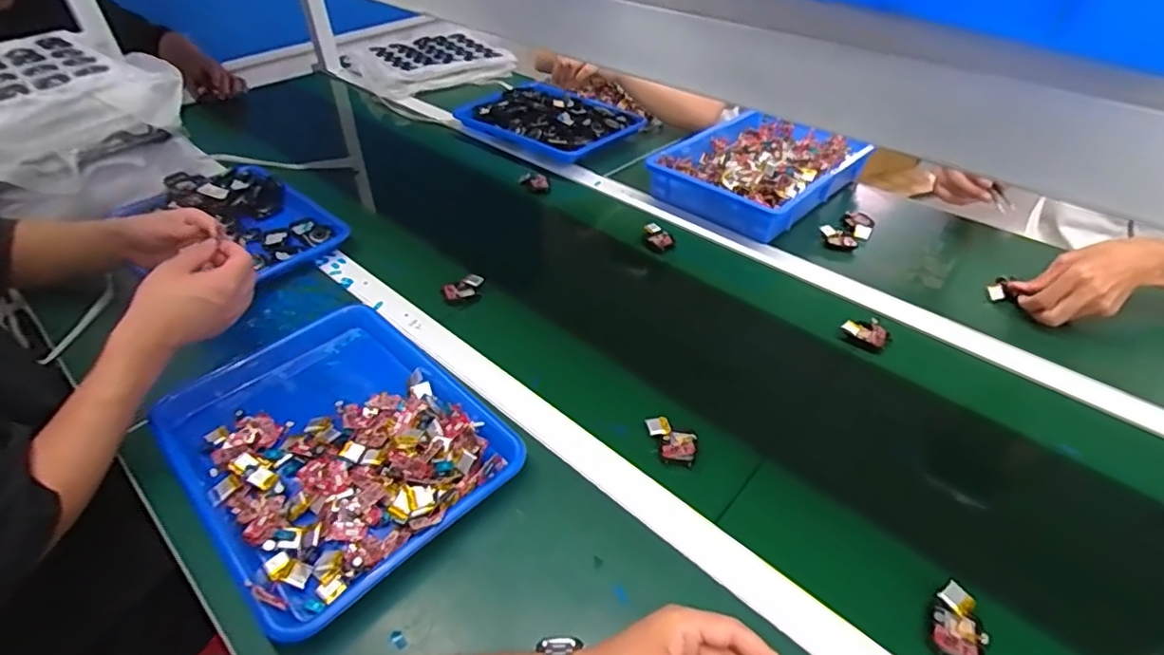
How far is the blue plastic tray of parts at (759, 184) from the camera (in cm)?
97.0
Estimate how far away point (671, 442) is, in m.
0.573
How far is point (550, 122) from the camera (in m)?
1.119
